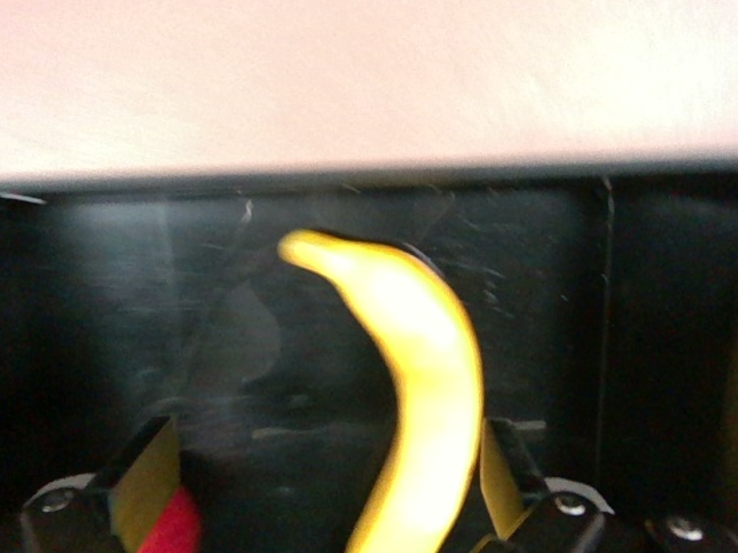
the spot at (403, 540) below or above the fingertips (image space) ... Below.
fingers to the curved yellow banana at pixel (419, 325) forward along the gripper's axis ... 5.9 centimetres.
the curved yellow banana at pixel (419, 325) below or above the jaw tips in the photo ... Above.
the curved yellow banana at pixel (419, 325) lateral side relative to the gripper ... Right.
